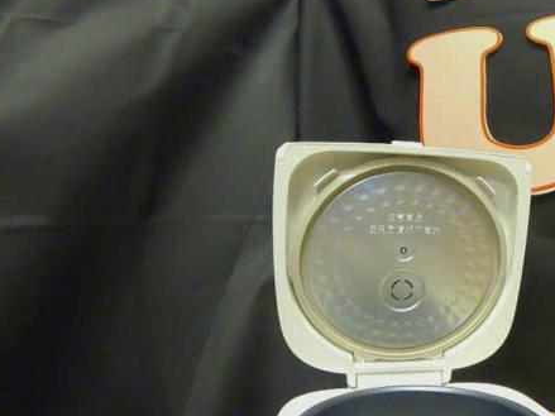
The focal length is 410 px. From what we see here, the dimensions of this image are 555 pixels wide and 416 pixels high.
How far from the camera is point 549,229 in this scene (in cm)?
43.8

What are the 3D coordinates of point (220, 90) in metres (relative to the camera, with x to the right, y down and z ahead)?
(-0.127, -0.259, 0.771)

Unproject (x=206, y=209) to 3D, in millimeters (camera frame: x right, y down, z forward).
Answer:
(-126, -1, 711)

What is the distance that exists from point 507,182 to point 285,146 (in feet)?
0.68

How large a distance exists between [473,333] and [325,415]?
0.598 feet

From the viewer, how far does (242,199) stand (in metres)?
0.75

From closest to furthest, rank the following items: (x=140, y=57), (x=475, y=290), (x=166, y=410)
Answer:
(x=475, y=290) < (x=166, y=410) < (x=140, y=57)

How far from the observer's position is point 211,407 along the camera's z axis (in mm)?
605

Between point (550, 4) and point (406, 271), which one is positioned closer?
point (406, 271)

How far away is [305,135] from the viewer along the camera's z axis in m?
0.83

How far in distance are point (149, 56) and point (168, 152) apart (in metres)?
0.21

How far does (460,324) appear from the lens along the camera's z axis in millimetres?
356

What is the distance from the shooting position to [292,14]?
3.086ft

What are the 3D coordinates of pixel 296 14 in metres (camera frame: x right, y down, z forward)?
(-0.002, -0.563, 0.948)

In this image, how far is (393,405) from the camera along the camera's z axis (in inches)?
13.20

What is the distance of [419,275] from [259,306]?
40.3 centimetres

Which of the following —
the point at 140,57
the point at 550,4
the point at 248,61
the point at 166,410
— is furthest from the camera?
the point at 248,61

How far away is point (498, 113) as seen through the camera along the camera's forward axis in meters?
0.51

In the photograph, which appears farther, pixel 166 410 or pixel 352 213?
pixel 166 410

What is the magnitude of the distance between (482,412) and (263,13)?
3.205ft

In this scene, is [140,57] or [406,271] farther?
[140,57]

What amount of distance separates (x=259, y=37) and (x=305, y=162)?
2.106 ft

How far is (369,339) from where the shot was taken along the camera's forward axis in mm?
368
